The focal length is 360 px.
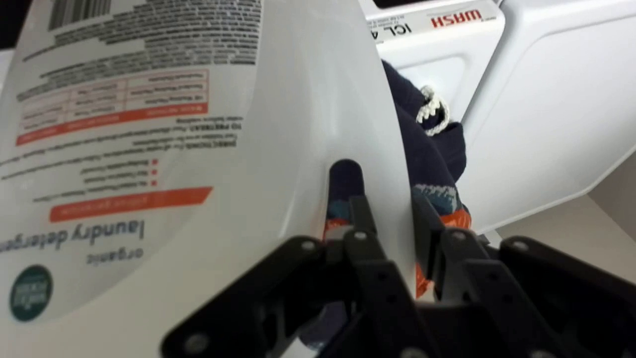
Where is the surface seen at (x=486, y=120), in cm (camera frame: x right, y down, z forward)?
(24.6, -8.8, 54.2)

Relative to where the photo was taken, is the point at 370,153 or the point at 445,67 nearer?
the point at 370,153

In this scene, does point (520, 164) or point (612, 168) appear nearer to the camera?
point (520, 164)

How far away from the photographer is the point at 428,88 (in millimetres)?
414

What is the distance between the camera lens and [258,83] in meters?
0.165

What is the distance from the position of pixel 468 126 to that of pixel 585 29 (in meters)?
0.176

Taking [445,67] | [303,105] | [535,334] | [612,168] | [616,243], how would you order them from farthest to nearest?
[616,243]
[612,168]
[445,67]
[303,105]
[535,334]

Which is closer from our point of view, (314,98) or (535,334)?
(535,334)

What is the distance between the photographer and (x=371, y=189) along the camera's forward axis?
0.544 ft

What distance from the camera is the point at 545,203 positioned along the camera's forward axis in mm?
1045

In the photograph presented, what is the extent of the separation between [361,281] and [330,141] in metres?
0.087

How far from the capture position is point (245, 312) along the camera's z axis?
91 millimetres

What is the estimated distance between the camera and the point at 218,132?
157 mm

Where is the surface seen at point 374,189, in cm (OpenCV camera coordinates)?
(2.5, 0.4, 16.6)

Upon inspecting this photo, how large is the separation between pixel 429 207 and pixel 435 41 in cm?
27.6

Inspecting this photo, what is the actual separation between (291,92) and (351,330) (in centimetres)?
11.2

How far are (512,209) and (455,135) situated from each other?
0.611m

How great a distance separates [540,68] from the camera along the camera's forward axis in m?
0.487

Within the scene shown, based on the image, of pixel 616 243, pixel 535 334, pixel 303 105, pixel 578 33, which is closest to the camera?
pixel 535 334

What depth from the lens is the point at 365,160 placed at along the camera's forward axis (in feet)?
0.555

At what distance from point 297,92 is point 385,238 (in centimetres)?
7.7

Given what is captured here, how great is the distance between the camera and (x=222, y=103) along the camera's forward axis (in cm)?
16.1

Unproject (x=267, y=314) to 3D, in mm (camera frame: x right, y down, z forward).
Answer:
(-14, 35, 95)
